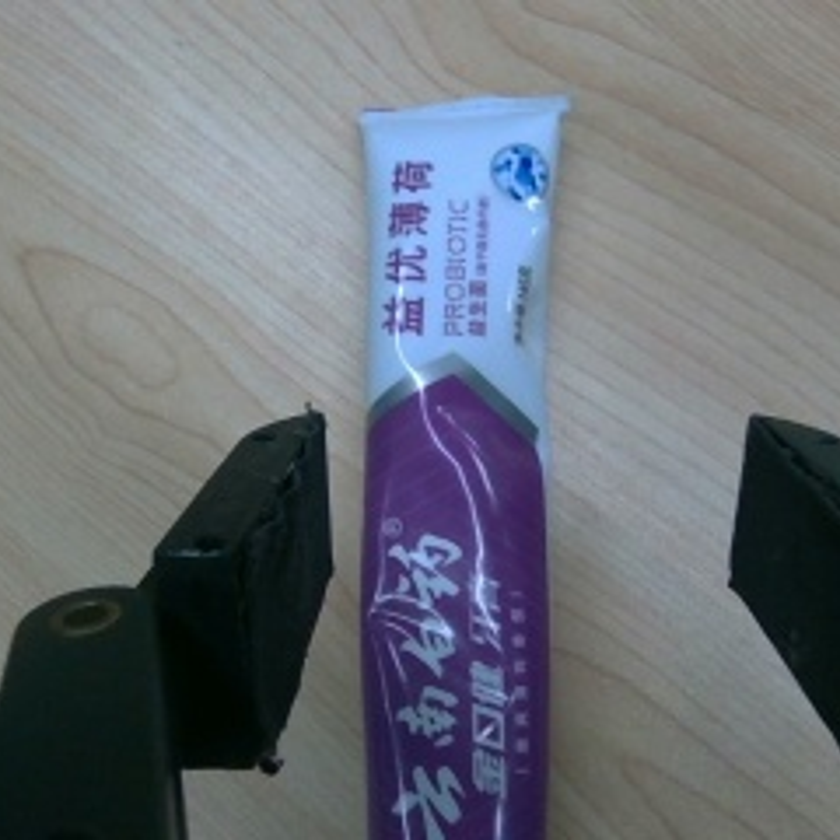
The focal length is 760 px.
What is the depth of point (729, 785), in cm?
15.1
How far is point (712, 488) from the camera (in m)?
0.161
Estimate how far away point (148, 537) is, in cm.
15.6
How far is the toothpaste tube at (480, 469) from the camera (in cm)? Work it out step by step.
Physical size ≈ 3.4 cm
Edge pixels: (369, 469), (544, 469)
Apparent size = 544 - 369 = 175 px
Depth = focal length × physical size / apparent size = 760 × 3.4 / 175 = 14.8 cm
